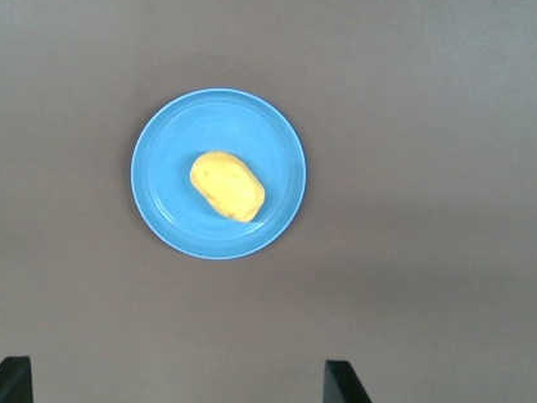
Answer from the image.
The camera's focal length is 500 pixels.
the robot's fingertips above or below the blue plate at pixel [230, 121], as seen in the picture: below
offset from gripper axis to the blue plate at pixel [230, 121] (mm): right by 32; up by 91
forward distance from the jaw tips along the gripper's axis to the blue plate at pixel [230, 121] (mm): 413
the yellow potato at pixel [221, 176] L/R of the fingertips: right
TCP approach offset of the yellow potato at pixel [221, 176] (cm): 38
